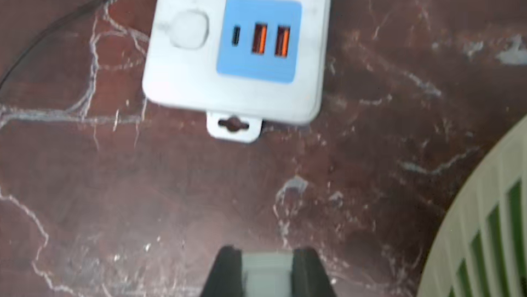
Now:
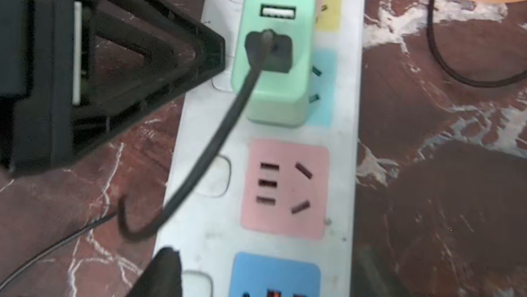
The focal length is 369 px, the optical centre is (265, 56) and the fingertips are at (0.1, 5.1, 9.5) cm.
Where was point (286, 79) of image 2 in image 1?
out of view
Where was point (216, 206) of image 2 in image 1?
out of view
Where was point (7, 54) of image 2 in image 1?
out of view
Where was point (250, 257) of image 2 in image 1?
out of view
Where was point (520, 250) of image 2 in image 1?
[493, 11]
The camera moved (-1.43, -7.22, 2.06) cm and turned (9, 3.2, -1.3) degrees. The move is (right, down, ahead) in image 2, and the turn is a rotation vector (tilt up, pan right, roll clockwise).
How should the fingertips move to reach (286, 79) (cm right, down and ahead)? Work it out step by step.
Same point in image 1: out of view, so can't triangulate
Estimated depth: about 12.1 cm
Right of the camera = (x - centre x) * depth / focal length = (286 - 265) * 12.1 / 369 = 0.7 cm
Down from the camera = (y - centre y) * depth / focal length = (79 - 56) * 12.1 / 369 = 0.8 cm
From the fingertips = (right, down, depth) - fingertips = (0.7, 0.8, 12.1) - (0.1, 5.1, 9.5) = (0.6, -4.3, 2.6) cm
Between the fingers? no
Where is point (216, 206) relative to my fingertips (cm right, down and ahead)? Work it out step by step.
Same point in image 1: out of view, so can't triangulate
Estimated depth: about 15.2 cm
Right of the camera: about -2.0 cm
Down from the camera: about 5.8 cm
From the fingertips = (right, down, depth) - fingertips = (-2.0, 5.8, 15.2) - (0.1, 5.1, 9.5) = (-2.1, 0.7, 5.7) cm
Between the fingers? no
